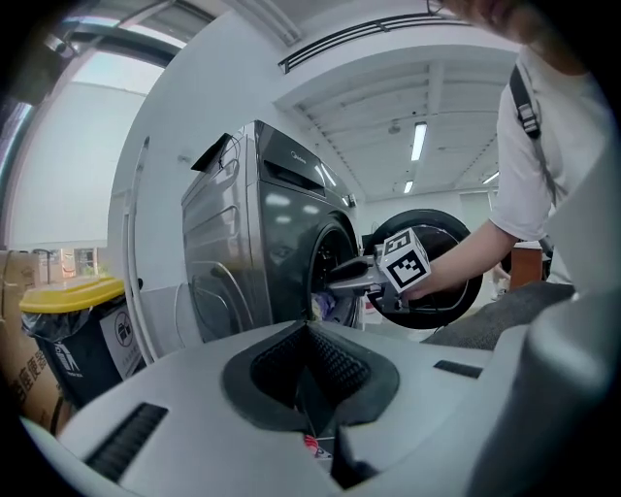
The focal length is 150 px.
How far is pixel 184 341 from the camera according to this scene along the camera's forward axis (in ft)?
1.387

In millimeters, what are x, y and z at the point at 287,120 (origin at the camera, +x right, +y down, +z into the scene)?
(-266, -1630, 1490)

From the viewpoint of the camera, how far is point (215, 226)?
0.279 metres

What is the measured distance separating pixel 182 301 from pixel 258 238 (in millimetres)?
535

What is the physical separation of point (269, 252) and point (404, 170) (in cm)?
472.8

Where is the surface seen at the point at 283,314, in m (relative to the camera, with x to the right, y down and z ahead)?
(-0.042, 0.108, 0.231)

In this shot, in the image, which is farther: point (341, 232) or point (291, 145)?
point (341, 232)

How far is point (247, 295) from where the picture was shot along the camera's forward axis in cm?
23.2

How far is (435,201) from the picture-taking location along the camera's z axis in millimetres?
4151

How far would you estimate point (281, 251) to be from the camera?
0.776ft

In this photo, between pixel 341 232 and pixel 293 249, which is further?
pixel 341 232

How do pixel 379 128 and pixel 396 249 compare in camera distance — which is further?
pixel 379 128

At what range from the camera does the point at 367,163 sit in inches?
127.52

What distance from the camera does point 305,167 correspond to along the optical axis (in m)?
0.300

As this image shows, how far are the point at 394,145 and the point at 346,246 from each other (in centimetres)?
325.2

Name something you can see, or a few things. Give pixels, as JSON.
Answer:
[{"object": "red scrap", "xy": [313, 446]}, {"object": "yellow-lidded bin", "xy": [69, 319]}]

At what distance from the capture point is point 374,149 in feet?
8.723

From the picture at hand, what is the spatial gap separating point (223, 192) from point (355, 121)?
2739 mm
